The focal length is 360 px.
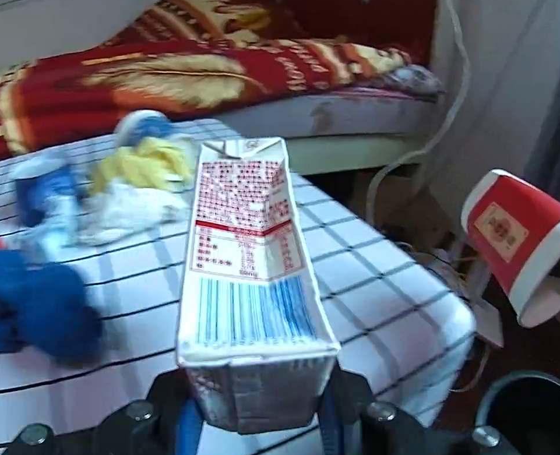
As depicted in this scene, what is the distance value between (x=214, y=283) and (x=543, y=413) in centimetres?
61.7

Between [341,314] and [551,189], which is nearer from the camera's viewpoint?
[341,314]

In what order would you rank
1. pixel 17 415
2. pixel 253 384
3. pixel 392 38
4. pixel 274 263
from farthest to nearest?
pixel 392 38
pixel 17 415
pixel 274 263
pixel 253 384

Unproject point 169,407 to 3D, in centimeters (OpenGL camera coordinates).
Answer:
(-2.7, -4.4, -7.7)

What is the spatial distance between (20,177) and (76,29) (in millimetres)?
1784

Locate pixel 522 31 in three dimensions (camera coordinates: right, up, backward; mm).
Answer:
(650, 535, -680)

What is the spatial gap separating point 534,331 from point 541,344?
0.151ft

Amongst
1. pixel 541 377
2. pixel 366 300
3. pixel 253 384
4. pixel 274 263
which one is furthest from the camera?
pixel 541 377

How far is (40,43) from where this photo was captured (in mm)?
1390

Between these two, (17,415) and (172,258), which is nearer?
(17,415)

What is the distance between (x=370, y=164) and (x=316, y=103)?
0.918 ft

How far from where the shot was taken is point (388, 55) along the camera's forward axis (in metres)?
0.830

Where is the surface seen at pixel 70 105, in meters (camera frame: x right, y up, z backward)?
(-0.347, 0.213, -0.499)

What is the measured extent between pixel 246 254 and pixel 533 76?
0.992 meters

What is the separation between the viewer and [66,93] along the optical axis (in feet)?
1.644

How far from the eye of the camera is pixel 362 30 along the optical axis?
1.119m

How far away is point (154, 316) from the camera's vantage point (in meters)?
0.209

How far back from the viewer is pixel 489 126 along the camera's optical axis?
864 mm

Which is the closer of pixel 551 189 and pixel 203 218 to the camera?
pixel 203 218

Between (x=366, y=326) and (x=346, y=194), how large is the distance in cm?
89.9

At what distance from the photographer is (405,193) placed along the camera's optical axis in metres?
1.071

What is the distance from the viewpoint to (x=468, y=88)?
894mm

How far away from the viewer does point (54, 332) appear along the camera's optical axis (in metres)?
0.149
